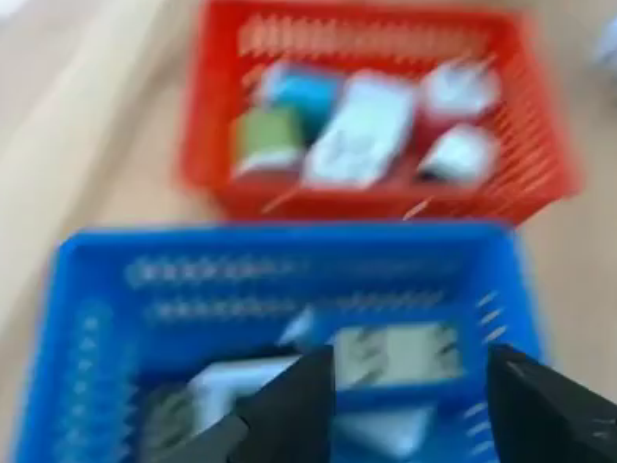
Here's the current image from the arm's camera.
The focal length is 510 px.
[request] I need to know whether the blue tray near (95, 328) is less than 7 cm from the hand's fingertips. True or false?
[reply] false
